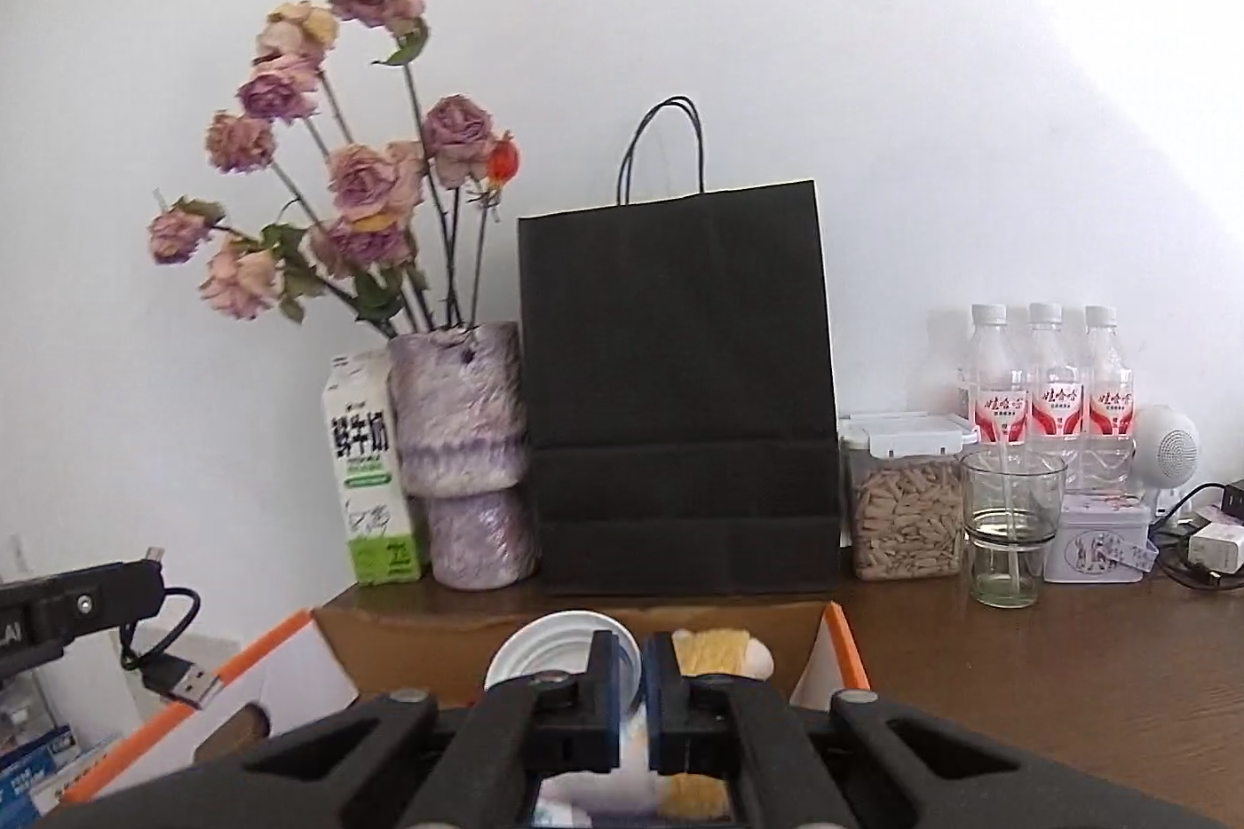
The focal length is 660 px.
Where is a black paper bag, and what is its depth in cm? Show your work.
Pixel: (680, 397)
Endpoints: (525, 379), (829, 360)
Span in pixels = √((829 - 525)² + (379 - 360)²) = 305 px
True span ≈ 25.2 cm
Distance from the camera = focal length · true span / span in pixels = 660 · 25.2 / 305 = 54.5 cm
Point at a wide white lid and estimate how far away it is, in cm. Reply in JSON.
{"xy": [907, 432], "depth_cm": 49.9}
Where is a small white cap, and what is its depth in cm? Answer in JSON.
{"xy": [986, 312], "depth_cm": 51.9}
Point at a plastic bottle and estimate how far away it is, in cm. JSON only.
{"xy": [1055, 381], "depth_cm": 51.3}
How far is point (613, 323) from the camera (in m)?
0.535
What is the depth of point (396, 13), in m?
0.339
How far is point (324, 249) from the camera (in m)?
0.555
